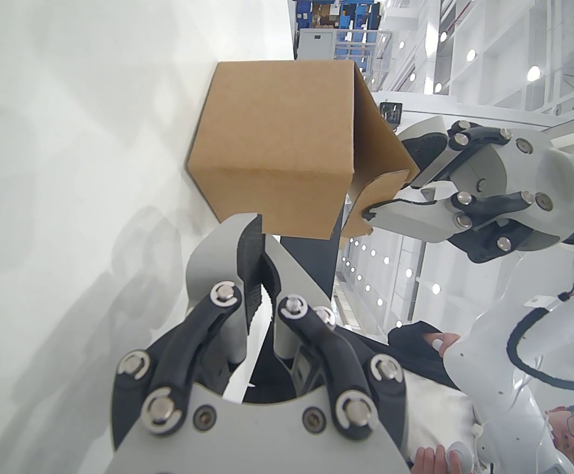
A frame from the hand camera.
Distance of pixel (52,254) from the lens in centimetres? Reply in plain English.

The camera is 5.8cm from pixel (52,254).

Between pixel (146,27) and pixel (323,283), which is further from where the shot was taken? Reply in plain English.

pixel (323,283)

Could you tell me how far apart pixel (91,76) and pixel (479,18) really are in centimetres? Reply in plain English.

They're about 672.4cm apart.

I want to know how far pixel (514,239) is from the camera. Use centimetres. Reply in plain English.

Somewhere near 15.1cm.

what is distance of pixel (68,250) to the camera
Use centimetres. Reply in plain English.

Depth: 6.3cm.

